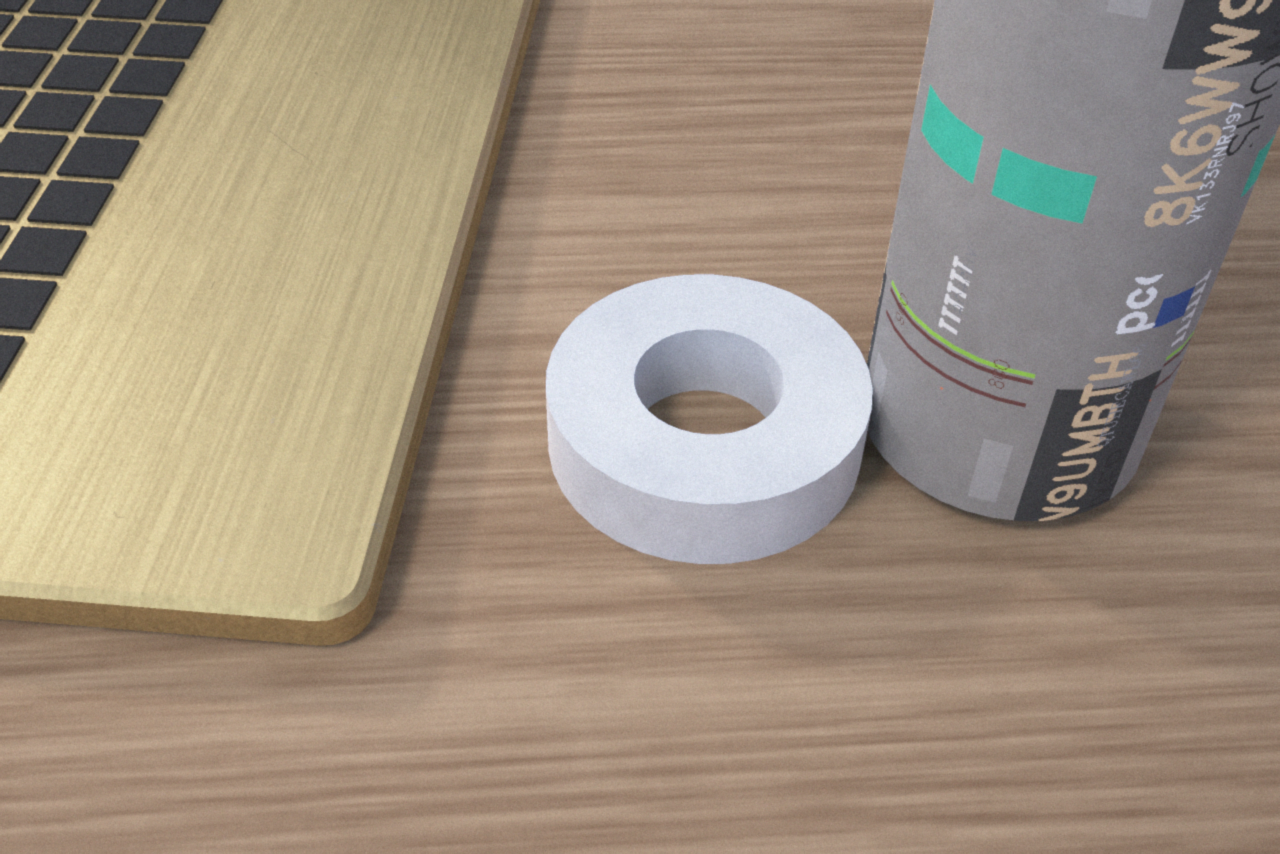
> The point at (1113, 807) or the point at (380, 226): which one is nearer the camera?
the point at (1113, 807)
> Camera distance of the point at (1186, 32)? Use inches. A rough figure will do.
8 inches
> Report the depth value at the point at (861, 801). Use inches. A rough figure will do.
10 inches
